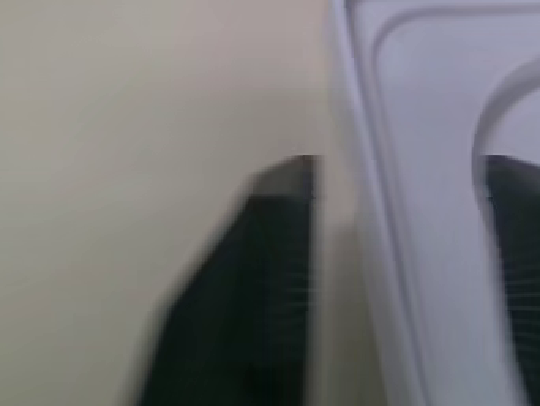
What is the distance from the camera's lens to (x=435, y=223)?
10.8cm

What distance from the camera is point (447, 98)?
0.384 ft

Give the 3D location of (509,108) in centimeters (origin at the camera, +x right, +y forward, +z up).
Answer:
(4.9, 12.3, 1.9)

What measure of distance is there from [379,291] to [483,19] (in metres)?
0.06

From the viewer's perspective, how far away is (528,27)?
12.5 cm

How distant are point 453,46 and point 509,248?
0.06 metres

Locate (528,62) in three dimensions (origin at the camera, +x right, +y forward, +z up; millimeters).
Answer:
(54, 123, 29)

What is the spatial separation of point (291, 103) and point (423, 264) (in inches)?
1.67

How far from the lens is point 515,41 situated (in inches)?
4.87

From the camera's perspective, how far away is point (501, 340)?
99 mm

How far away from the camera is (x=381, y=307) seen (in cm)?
10.5

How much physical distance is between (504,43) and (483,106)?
0.66 inches

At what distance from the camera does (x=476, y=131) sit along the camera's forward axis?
4.65 inches

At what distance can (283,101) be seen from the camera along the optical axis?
4.91 inches

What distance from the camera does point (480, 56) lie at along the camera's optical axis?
0.12 meters

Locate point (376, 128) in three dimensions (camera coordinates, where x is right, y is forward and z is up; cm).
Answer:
(2.0, 11.4, 1.4)
